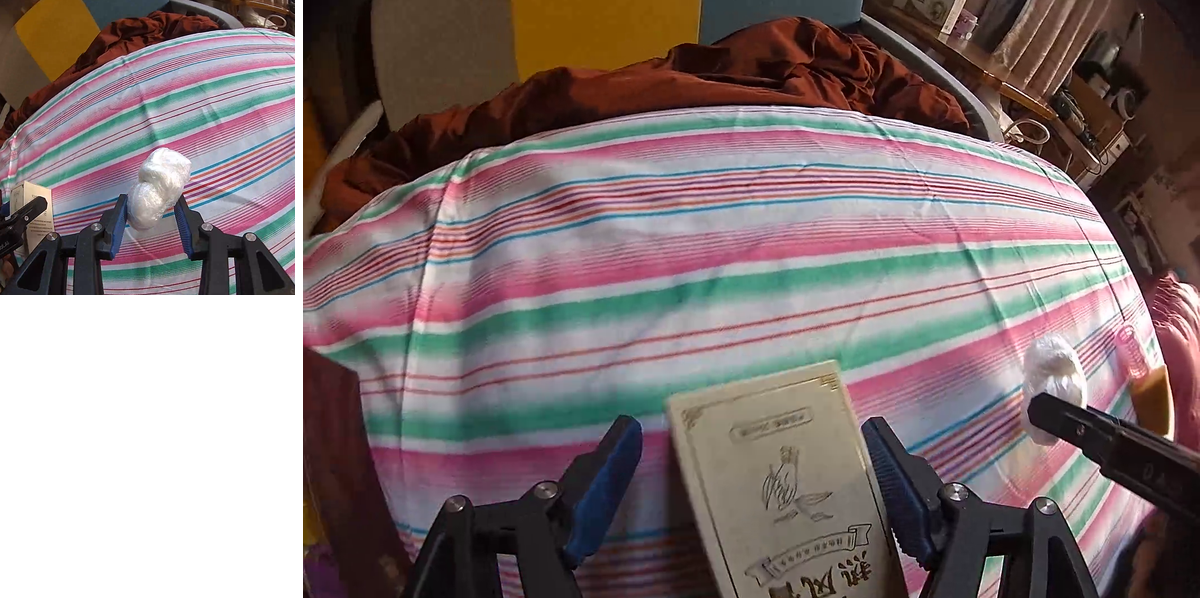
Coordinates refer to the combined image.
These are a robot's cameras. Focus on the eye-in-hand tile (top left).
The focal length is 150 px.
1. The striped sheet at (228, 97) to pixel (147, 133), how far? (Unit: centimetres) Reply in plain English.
Taking depth into account, the striped sheet at (228, 97) and pixel (147, 133) are 11.0 centimetres apart.
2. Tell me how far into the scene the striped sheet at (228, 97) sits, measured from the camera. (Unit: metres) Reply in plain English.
The z-distance from the camera to the striped sheet at (228, 97) is 0.160 metres.
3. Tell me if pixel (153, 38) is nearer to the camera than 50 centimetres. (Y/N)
Y
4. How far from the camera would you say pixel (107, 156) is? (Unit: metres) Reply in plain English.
Pixel (107, 156) lies at roughly 0.176 metres from the camera.
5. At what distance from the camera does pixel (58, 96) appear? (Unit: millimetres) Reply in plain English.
Relative to the camera, pixel (58, 96) sits at a depth of 275 millimetres.
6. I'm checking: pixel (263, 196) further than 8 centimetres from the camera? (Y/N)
Y
